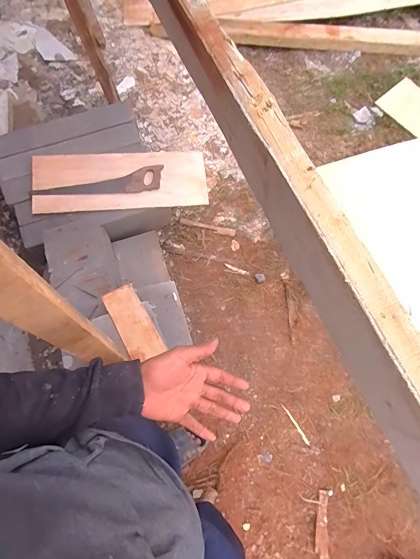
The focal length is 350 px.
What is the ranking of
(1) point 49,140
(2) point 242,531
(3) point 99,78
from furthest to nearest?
(3) point 99,78 > (1) point 49,140 > (2) point 242,531

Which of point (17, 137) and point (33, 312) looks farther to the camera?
point (17, 137)

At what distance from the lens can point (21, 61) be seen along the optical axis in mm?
1662

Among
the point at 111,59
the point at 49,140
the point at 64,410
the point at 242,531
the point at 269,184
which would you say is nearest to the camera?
the point at 64,410

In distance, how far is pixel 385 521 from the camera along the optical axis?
115.2cm

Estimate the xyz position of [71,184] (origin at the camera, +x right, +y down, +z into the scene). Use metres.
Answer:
(-0.555, -0.378, 1.381)

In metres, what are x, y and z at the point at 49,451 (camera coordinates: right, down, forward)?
(-0.169, 0.182, 0.364)

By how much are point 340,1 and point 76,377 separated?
7.361 feet

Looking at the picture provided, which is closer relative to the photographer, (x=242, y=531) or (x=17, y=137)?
(x=242, y=531)

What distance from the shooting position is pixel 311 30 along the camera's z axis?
6.097 ft

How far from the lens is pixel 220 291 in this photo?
1.470 metres

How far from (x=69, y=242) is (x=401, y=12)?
7.058ft

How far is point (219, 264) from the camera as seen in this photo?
1.527m

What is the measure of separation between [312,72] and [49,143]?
55.04 inches

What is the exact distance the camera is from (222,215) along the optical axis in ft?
5.260

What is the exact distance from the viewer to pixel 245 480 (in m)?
1.199

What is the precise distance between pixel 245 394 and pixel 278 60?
68.53 inches

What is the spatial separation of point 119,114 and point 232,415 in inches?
52.66

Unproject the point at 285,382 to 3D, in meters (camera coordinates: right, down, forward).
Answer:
(0.292, 0.400, 1.335)

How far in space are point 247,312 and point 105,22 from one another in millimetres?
1701

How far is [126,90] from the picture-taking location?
170.7 centimetres

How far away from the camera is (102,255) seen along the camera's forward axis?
4.022 ft
